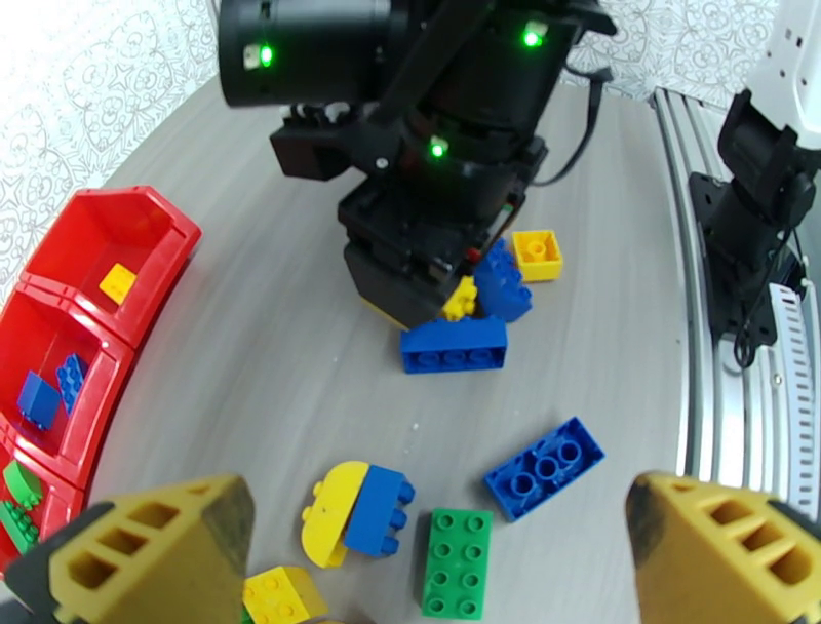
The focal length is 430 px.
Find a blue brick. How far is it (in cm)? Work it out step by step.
Location: (471, 343)
Endpoints: (400, 347), (506, 342)
Size in pixels = sqrt((506 - 400)**2 + (347 - 342)**2) = 106 px
Physical size ~ 6.1 cm
Distance = focal length * physical size / size in pixels = 430 * 6.1 / 106 = 24.7 cm
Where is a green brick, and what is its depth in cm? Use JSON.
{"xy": [460, 532], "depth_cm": 19.9}
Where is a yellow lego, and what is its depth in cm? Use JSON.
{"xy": [326, 516], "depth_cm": 19.5}
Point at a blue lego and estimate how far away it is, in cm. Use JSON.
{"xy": [532, 477], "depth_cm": 21.2}
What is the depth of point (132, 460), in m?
0.239
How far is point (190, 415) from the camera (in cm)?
26.1
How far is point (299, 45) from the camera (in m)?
0.105
